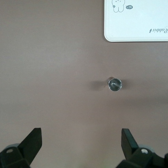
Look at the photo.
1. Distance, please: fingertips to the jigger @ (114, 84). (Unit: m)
That's about 0.357 m.
